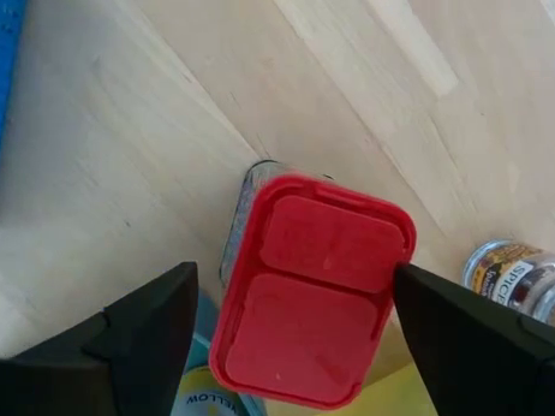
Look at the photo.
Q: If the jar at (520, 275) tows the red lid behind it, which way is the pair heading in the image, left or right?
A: right
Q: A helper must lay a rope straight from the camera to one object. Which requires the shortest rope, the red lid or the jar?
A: the red lid
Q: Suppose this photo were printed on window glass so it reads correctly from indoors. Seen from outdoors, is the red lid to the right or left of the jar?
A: right
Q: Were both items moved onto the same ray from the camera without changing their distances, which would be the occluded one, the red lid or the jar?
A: the jar
